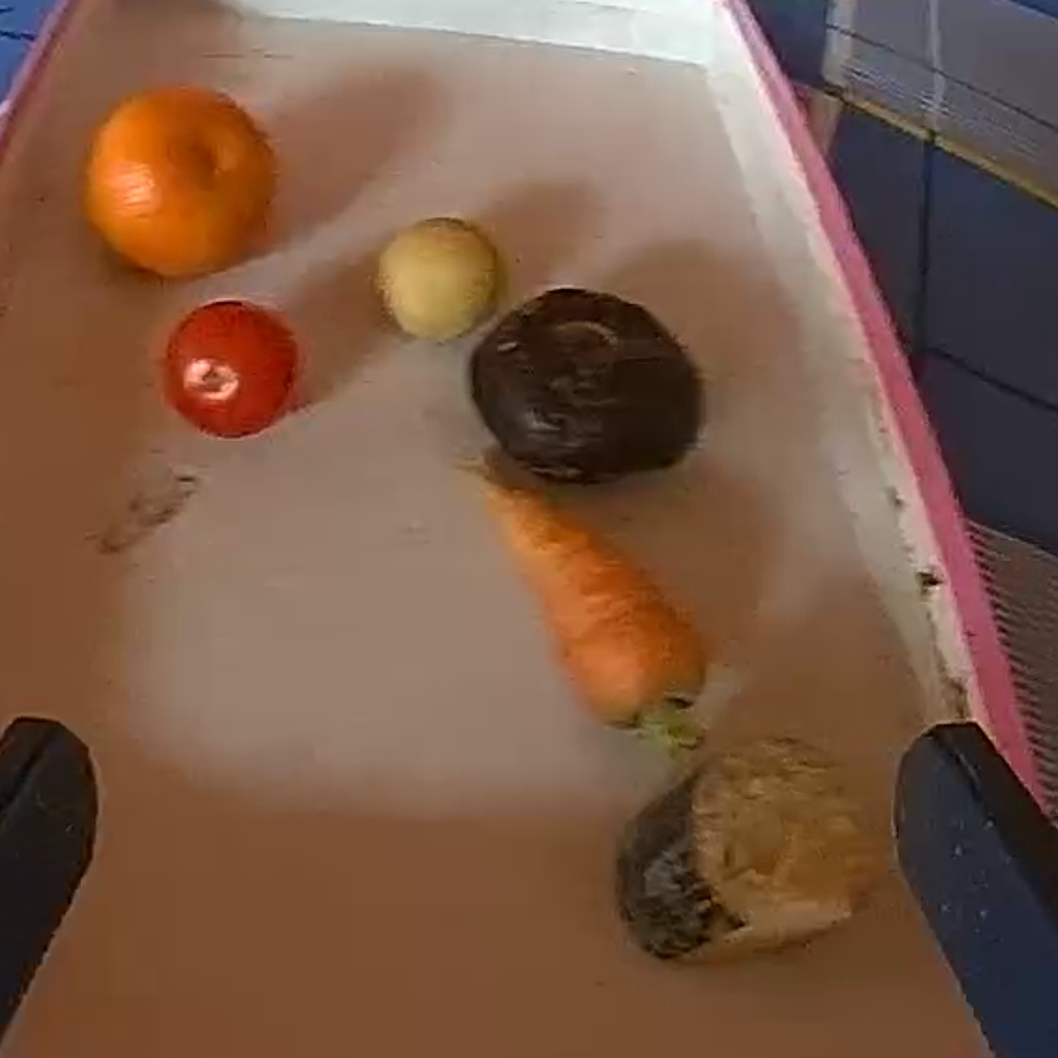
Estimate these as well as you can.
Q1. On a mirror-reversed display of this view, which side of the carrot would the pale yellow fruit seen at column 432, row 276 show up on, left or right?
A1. right

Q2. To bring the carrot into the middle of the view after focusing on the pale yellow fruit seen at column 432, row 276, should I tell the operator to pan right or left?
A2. right

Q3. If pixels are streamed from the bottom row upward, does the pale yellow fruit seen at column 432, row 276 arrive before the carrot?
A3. no

